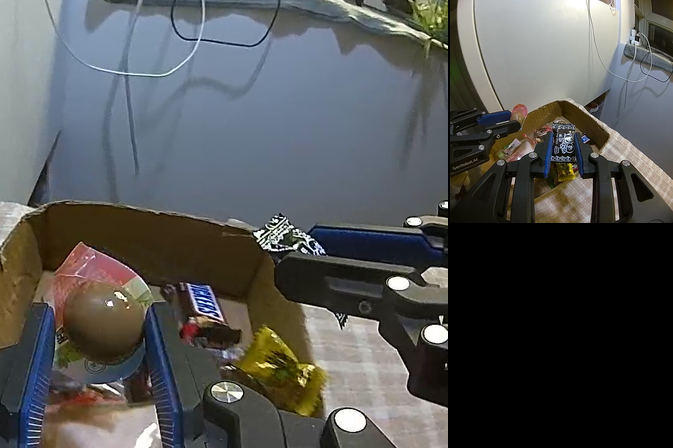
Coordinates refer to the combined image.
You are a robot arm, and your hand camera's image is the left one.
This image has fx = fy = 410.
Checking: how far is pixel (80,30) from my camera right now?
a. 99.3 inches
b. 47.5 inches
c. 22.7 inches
c
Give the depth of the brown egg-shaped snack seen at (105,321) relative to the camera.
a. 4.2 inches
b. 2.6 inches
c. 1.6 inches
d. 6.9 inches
a
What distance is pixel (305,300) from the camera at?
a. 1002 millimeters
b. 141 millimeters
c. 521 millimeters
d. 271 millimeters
b
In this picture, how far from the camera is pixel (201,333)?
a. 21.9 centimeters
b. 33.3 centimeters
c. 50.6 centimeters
a
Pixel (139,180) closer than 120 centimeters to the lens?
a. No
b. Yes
b
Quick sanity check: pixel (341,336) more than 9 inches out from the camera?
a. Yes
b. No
a
